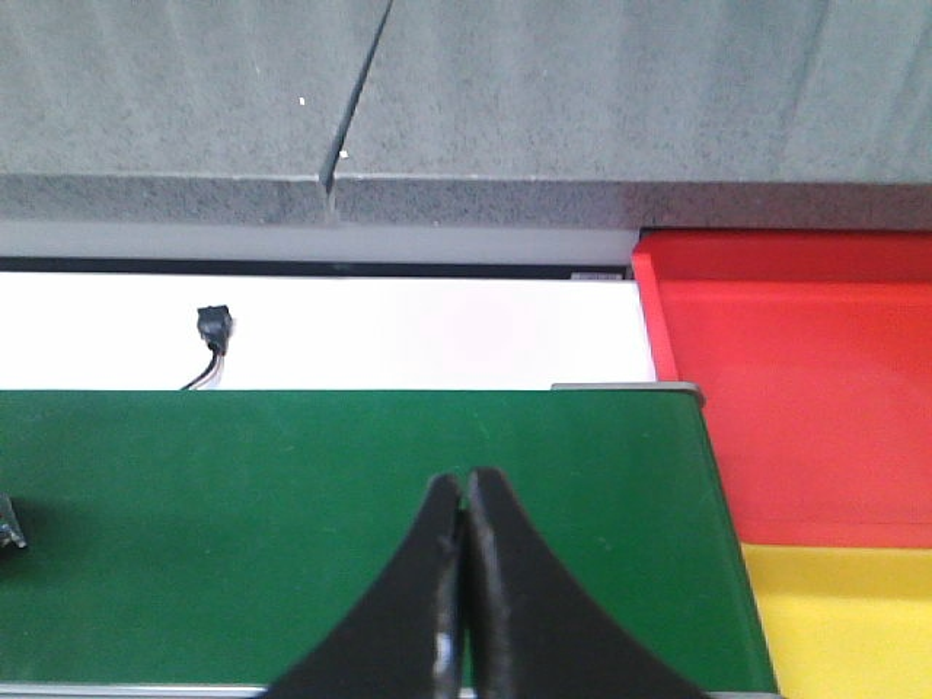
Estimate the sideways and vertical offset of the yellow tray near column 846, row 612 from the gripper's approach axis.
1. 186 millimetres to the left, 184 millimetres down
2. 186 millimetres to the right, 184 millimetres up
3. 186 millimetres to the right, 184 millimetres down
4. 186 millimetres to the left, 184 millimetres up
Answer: 3.
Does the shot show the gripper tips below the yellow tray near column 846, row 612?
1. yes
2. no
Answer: 2.
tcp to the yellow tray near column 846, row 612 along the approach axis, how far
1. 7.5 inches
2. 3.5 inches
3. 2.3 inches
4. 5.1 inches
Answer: 1.
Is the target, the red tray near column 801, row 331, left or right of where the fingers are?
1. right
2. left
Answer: 1.
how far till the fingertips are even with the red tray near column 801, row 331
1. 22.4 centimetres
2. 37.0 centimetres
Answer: 2.
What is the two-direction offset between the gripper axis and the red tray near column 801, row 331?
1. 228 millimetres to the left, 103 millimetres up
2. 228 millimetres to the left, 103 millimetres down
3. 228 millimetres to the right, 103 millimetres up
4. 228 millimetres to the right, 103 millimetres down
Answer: 4.
